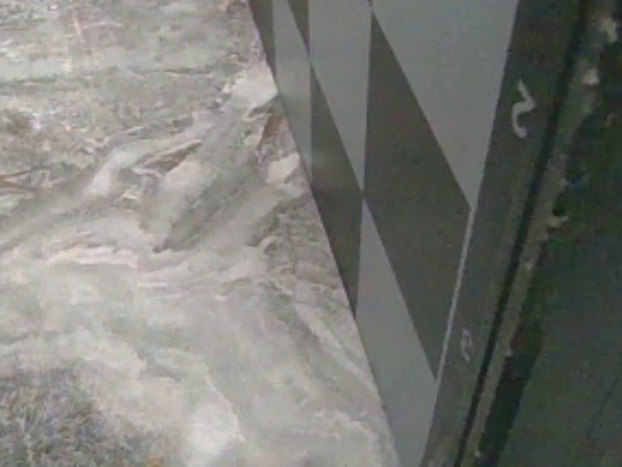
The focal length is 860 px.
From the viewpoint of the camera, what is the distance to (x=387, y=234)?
0.14 m

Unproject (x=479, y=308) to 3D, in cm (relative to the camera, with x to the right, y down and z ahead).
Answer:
(1.8, 0.8, 9.6)

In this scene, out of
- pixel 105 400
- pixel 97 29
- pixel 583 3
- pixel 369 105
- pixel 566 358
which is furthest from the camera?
pixel 97 29

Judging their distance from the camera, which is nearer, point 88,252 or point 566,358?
point 566,358

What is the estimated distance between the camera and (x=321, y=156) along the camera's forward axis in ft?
0.61

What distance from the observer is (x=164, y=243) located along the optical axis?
0.664ft

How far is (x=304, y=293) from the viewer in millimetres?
193

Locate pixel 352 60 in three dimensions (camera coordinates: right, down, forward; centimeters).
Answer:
(0.6, -2.8, 13.9)

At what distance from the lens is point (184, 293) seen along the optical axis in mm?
193

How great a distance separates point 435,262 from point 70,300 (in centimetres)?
10.6

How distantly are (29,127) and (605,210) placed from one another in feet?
0.60

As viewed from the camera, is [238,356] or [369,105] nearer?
[369,105]

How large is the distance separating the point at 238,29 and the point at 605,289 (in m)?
0.18

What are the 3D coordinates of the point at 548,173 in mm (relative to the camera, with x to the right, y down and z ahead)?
(20, -5, 74)

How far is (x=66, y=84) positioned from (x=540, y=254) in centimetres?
18.9

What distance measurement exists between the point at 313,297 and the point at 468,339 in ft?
0.30

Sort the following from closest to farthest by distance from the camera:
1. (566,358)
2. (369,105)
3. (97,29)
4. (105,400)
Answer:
(566,358)
(369,105)
(105,400)
(97,29)

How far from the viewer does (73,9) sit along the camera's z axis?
0.867 feet

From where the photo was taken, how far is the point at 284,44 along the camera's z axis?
0.21 metres

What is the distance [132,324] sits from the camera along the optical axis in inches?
7.39

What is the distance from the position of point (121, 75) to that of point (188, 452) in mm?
120

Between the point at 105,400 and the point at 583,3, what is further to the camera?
the point at 105,400

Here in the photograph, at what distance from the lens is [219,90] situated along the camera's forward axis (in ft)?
0.78
